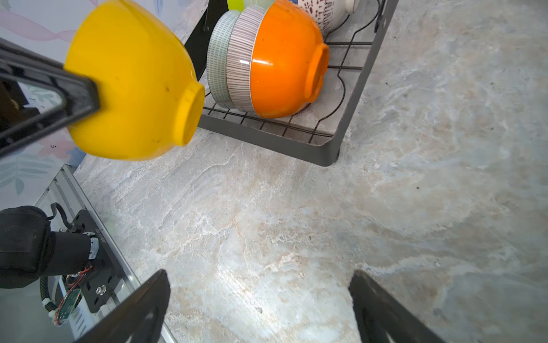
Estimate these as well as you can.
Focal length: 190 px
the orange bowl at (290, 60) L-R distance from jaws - Right by 3 cm
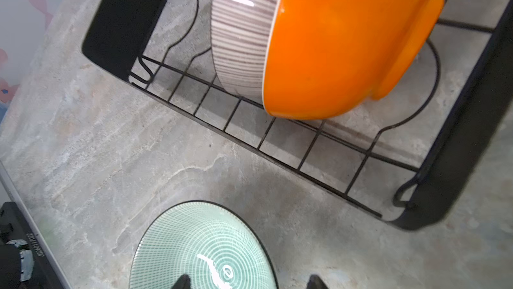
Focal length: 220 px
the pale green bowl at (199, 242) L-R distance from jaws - Left by 5 cm
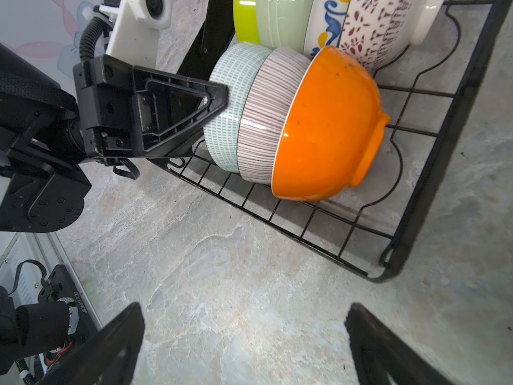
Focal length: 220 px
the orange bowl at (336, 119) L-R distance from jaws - Right by 6 cm
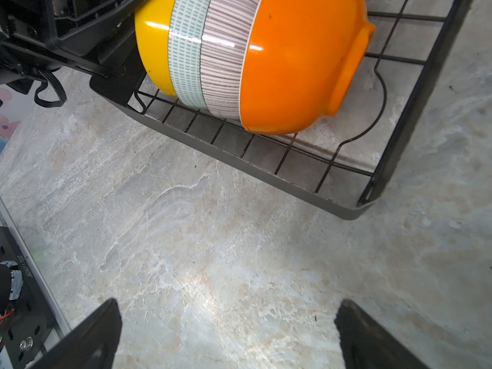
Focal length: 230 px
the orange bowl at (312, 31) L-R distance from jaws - Right by 5 cm
